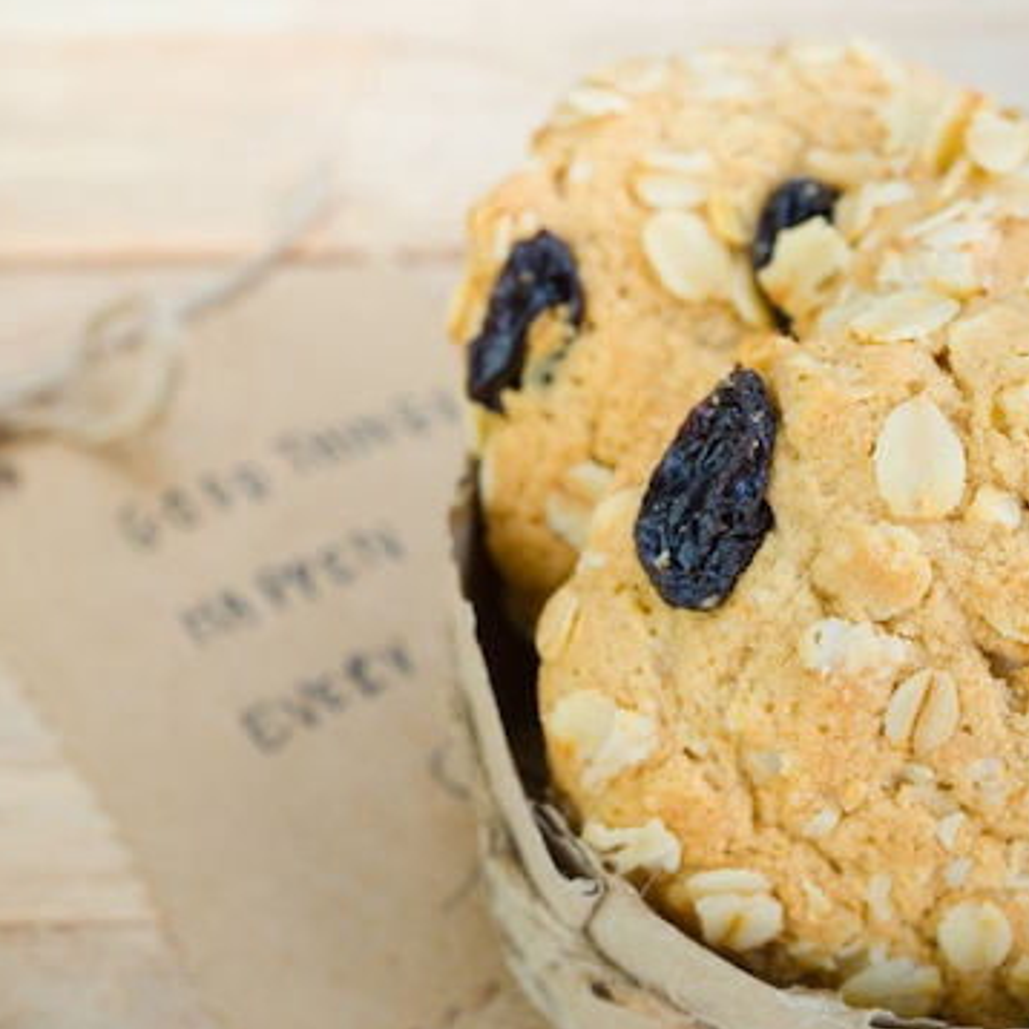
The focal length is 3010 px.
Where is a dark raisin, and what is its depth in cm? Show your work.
Location: (711, 495)
Edges: (676, 605), (748, 372)
Span in the image = sqrt((748 - 676)^2 + (605 - 372)^2) = 244 px
Actual span ≈ 1.5 cm
Distance = focal length * actual span / span in the image = 3010 * 1.5 / 244 = 18.5 cm
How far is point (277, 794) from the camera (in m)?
0.23
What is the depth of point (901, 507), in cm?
18.1
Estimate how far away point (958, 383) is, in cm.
18.4
